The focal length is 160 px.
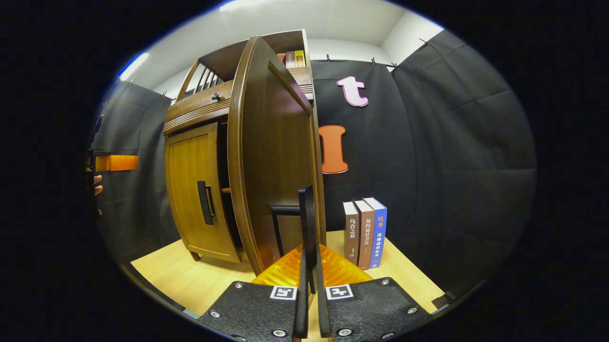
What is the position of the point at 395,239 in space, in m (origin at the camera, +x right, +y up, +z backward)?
(0.615, -0.509, -0.826)

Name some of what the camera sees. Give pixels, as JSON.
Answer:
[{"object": "door", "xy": [271, 156]}, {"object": "light wooden floor", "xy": [190, 280]}]

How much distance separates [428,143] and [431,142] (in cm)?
2.9

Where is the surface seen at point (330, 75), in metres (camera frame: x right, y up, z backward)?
(0.174, 0.807, -0.868)

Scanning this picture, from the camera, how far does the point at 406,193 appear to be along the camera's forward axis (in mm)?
818

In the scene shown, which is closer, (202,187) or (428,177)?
(202,187)

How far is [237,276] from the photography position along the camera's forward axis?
42.5 cm

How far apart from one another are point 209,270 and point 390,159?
46.24 inches

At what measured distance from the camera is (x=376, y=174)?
84.9 cm

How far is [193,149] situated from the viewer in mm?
393

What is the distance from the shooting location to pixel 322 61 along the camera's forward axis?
0.877 m

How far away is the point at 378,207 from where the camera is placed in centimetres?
41.3

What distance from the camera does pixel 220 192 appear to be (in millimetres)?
396

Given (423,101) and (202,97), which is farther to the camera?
(423,101)

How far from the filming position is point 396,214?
32.68 inches

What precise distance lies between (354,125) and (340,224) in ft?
2.313

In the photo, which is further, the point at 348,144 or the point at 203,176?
the point at 348,144

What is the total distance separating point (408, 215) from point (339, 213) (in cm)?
48.7
